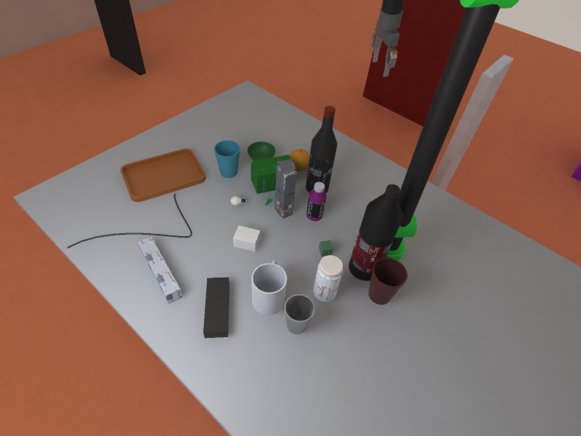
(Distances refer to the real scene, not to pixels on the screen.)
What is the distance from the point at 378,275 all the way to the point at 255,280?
32.1cm

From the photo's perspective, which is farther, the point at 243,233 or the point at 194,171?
the point at 194,171

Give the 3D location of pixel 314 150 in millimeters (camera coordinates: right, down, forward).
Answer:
(71, -198, 1143)

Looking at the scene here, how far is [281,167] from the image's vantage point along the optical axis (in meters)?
1.082

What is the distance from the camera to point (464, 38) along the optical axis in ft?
2.221

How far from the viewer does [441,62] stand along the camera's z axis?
261.3 centimetres

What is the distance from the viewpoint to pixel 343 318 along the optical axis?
99.3 centimetres

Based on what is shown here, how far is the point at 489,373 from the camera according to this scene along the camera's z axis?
0.926 metres

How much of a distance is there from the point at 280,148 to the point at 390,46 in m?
0.520

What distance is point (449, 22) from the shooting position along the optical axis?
2.444 m

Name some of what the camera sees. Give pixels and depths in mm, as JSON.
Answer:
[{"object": "jar", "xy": [327, 278], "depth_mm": 933}, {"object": "block", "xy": [216, 307], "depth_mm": 956}, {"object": "box", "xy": [246, 238], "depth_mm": 1087}, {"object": "cup", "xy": [298, 312], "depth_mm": 973}]

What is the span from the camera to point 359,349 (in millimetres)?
943

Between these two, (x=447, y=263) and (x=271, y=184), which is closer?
(x=447, y=263)

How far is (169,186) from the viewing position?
4.098 ft

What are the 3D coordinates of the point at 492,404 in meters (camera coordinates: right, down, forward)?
(0.452, 0.418, 0.880)

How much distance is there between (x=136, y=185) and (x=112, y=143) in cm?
159.6

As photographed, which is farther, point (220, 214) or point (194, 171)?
point (194, 171)

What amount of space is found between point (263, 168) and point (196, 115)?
468 millimetres
